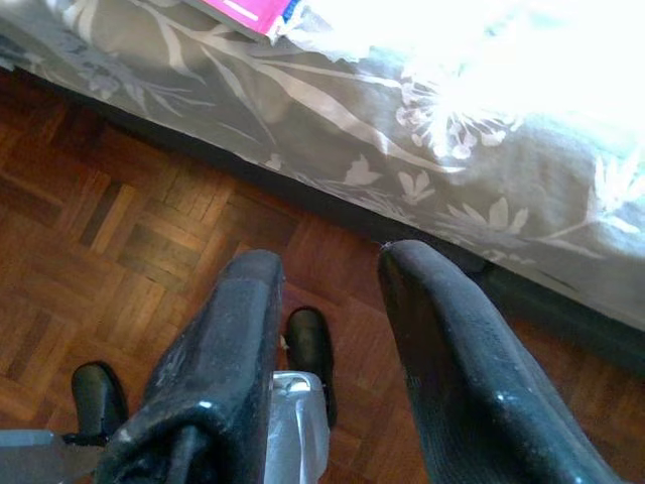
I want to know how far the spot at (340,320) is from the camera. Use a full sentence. The spot at (340,320) lies at roughly 69.7 cm from the camera.
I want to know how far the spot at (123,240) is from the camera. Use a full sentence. The spot at (123,240) lies at roughly 70.4 cm from the camera.
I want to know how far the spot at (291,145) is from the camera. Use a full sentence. The spot at (291,145) lies at roughly 37.6 cm from the camera.
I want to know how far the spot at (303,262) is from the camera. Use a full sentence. The spot at (303,262) lies at roughly 70.0 cm from the camera.
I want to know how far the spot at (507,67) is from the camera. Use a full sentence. The spot at (507,67) lies at roughly 26.2 cm from the camera.
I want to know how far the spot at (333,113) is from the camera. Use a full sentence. The spot at (333,113) lies at roughly 31.4 cm from the camera.
